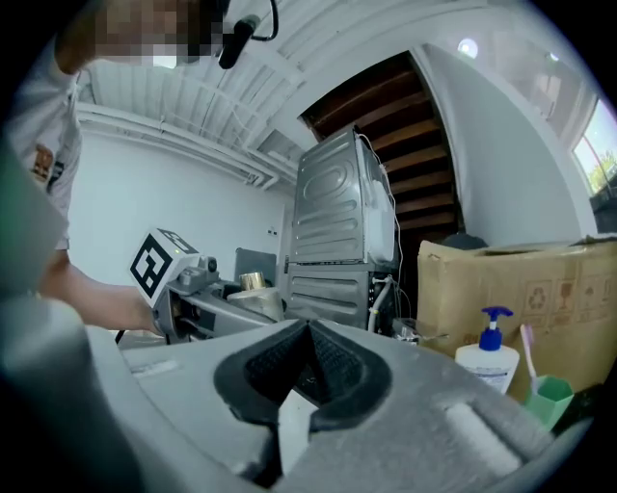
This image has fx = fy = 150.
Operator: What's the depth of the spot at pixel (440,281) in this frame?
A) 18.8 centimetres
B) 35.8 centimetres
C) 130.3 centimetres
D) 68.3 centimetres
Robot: A
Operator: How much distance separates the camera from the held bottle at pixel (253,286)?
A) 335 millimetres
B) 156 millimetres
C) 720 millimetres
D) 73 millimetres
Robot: B
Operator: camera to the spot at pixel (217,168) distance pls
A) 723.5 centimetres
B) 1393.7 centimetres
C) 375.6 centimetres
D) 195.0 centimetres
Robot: D
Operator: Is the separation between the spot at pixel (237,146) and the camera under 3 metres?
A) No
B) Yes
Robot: B
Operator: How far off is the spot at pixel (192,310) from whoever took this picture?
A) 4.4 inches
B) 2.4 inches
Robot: A
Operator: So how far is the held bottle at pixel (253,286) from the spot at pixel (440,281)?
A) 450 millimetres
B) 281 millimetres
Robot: B
